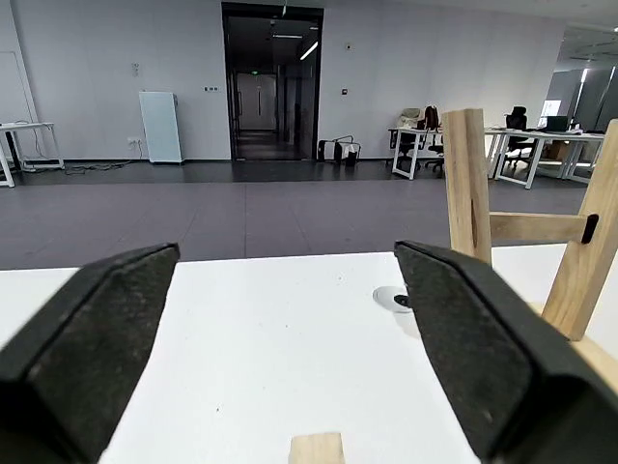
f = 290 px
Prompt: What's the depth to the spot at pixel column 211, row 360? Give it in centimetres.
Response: Roughly 31 centimetres.

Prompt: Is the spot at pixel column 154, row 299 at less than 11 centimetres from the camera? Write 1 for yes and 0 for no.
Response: 1

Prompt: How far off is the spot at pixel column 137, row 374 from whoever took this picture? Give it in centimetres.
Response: Roughly 7 centimetres.

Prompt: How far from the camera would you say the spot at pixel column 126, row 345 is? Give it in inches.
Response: Roughly 3 inches.

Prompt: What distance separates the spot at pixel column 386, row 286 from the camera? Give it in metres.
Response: Roughly 0.47 metres.

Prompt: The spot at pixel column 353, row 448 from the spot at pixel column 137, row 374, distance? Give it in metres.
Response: Roughly 0.22 metres.

